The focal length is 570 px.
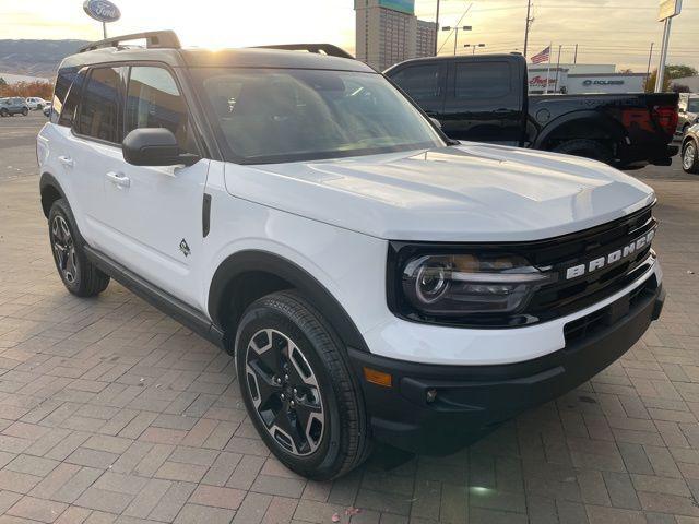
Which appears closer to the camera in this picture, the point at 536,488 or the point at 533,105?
the point at 536,488

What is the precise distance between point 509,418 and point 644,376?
6.16 ft

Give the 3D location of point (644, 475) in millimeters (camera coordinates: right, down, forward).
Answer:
(1335, 965, 2584)

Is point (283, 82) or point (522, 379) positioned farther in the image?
point (283, 82)

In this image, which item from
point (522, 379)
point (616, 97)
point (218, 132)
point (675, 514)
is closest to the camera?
point (522, 379)

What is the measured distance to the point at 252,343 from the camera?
2615mm

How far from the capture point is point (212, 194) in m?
2.66

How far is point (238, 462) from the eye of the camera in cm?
272

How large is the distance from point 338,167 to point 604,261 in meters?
1.19

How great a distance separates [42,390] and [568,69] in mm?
78596

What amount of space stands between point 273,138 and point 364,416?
1.47m

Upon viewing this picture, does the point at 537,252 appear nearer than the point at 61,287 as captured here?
Yes

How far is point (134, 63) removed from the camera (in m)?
3.46

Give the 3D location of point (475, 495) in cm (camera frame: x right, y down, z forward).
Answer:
(55, 101, 248)

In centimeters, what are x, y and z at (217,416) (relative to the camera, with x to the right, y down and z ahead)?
(-72, 84, 311)

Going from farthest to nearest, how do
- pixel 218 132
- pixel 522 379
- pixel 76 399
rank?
pixel 76 399 > pixel 218 132 > pixel 522 379

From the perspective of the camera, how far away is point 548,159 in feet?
9.71

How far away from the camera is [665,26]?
51.0ft

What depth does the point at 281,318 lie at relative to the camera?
7.70 ft

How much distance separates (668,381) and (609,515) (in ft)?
4.52

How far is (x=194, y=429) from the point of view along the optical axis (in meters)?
2.99

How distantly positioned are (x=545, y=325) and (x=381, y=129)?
175 cm

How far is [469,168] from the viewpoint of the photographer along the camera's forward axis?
261 centimetres
